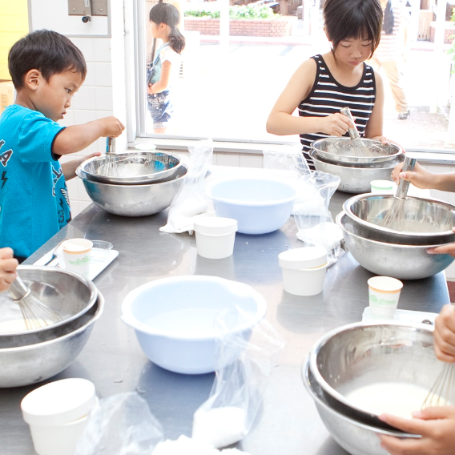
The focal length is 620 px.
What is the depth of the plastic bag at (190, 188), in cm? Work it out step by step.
Endpoints: (210, 139), (177, 232)
Actual size ~ 31.8 cm
Size in the image = sqrt((210 - 177)**2 + (232 - 139)**2) = 99 px
Depth = focal length * actual size / size in the image = 620 * 31.8 / 99 = 199.2 cm
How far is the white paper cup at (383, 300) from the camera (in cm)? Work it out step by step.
Endpoints: (385, 276), (385, 319)
Actual size ~ 9.1 cm
Size in the image = 319 - 276 = 43 px
Depth = focal length * actual size / size in the image = 620 * 9.1 / 43 = 131.2 cm
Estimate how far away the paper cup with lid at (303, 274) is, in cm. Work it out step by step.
Endpoints: (278, 263), (327, 263)
Actual size ~ 11.4 cm
Size in the image = 327 - 278 = 49 px
Depth = focal length * actual size / size in the image = 620 * 11.4 / 49 = 144.2 cm
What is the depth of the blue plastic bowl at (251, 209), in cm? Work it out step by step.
Endpoints: (205, 192), (296, 192)
Actual size ~ 26.2 cm
Size in the image = 296 - 205 = 91 px
Depth = focal length * actual size / size in the image = 620 * 26.2 / 91 = 178.5 cm
